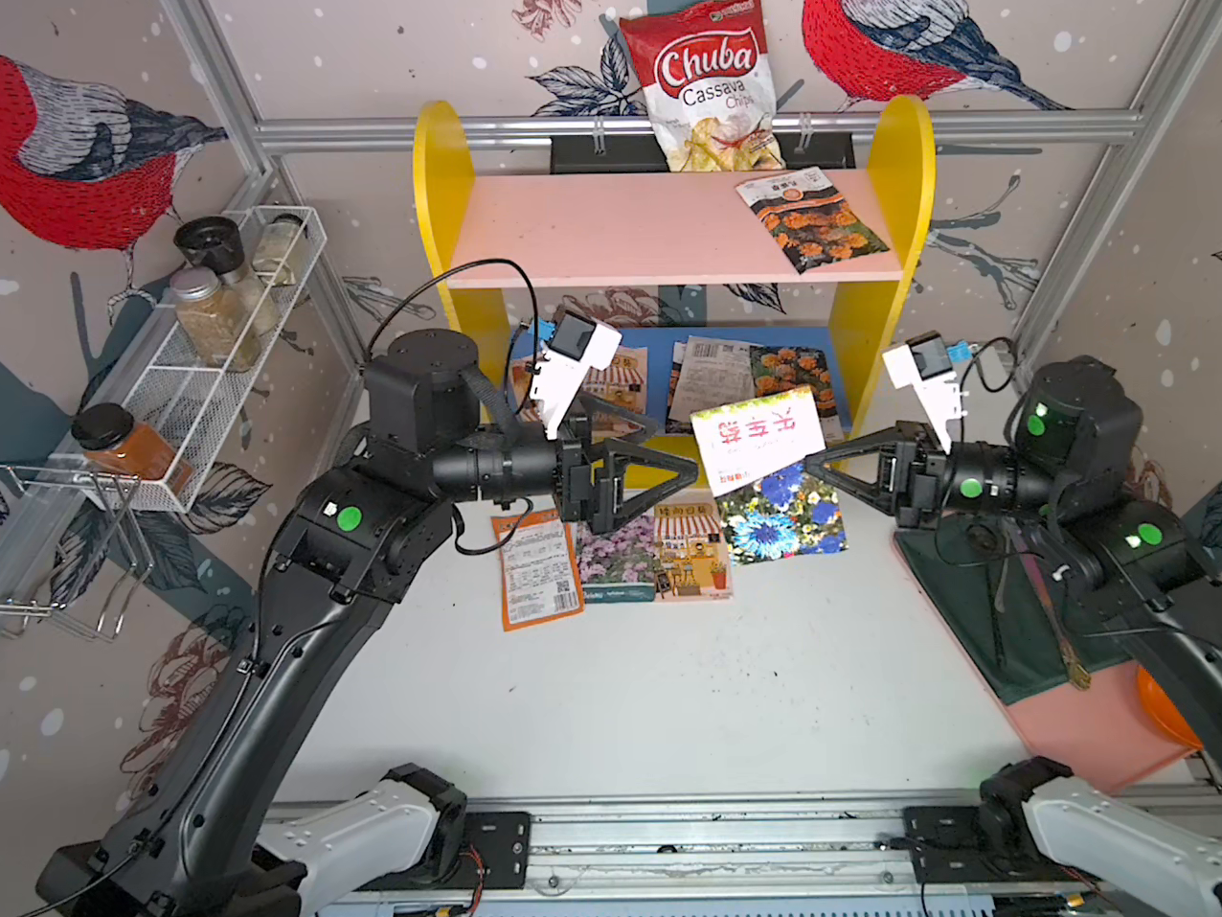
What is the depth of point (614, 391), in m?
0.985
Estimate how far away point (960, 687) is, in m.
0.867
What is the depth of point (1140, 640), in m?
0.460
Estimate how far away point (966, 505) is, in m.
0.543
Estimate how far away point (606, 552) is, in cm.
97.6
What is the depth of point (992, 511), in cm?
54.2
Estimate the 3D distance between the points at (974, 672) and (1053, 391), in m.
0.524
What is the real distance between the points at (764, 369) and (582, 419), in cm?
52.4
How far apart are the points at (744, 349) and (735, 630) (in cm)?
39.7
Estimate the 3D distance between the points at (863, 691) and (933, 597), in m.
0.166
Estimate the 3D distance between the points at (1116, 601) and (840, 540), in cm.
19.8
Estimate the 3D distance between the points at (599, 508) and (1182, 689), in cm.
39.3
